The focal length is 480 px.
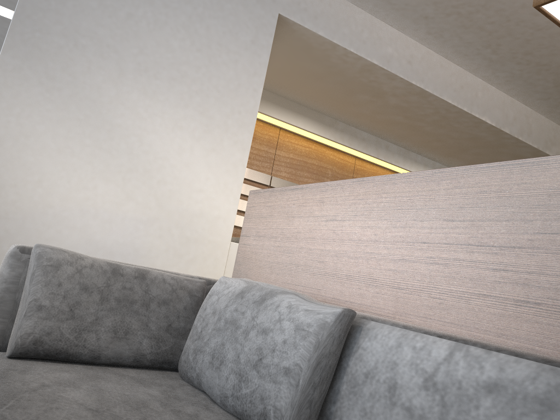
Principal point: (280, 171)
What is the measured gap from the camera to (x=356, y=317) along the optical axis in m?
1.12

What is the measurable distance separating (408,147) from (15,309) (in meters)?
4.05

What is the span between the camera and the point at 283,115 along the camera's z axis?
13.6 ft

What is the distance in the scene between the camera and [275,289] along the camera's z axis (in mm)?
1271

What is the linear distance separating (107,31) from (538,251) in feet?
6.83

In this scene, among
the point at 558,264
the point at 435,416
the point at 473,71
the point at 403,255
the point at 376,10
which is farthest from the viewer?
the point at 473,71

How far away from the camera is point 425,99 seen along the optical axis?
11.9 feet

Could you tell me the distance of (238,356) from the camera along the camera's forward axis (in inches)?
45.2

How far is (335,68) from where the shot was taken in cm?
342

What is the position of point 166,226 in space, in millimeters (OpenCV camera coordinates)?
(-559, 267, 2382)

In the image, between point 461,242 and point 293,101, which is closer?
point 461,242

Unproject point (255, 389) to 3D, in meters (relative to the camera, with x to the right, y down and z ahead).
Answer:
(-0.05, 0.47, 1.06)

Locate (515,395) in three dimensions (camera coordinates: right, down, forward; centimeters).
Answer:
(36, 34, 74)

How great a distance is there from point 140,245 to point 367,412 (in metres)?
1.61

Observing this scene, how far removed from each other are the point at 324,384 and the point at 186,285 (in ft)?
2.29

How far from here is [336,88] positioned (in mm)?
3760

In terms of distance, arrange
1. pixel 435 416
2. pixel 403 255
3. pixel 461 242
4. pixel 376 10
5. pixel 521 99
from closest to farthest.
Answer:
1. pixel 435 416
2. pixel 461 242
3. pixel 403 255
4. pixel 376 10
5. pixel 521 99

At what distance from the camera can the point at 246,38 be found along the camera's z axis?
8.92 ft

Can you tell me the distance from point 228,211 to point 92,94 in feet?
2.92

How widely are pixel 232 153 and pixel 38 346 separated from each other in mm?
1501

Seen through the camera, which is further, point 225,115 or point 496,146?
point 496,146

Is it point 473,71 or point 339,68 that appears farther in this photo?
point 473,71

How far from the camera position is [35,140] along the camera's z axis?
211 cm
